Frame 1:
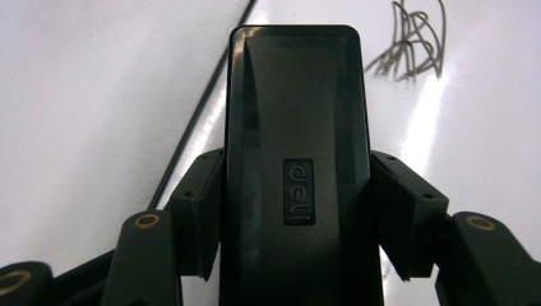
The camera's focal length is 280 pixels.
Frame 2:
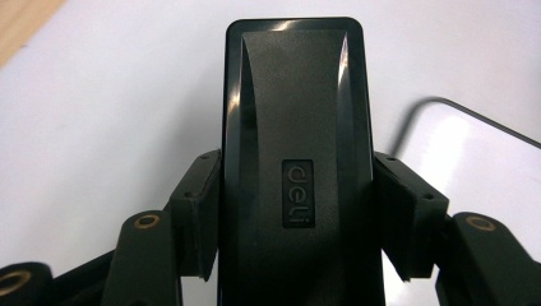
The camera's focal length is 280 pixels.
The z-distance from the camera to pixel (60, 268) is 0.157 m.
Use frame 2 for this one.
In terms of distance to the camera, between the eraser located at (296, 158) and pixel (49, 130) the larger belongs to pixel (49, 130).
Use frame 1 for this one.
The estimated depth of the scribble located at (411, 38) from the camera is 0.137 m.
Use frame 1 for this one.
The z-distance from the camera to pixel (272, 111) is 0.087 m.
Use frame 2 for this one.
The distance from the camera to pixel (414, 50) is 0.194 m.
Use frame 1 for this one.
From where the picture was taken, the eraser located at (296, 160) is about 0.083 m away.
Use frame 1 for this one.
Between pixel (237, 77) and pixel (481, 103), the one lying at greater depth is pixel (481, 103).
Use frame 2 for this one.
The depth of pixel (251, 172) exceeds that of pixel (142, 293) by 0.036 m.
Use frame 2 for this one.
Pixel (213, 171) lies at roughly 0.080 m from the camera.
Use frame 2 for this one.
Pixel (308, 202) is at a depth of 0.079 m.
